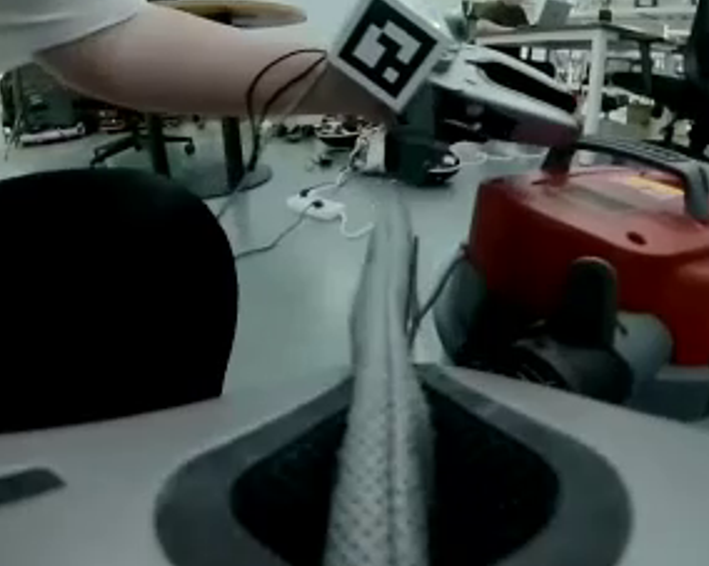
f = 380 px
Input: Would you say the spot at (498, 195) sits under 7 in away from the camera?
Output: No.
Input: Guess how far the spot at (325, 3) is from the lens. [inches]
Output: 132.8 in.
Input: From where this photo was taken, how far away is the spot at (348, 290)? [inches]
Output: 37.5 in.
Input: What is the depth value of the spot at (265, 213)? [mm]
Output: 1379 mm.
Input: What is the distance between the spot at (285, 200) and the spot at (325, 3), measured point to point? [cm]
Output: 329.8 cm.
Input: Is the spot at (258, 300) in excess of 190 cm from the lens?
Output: No.
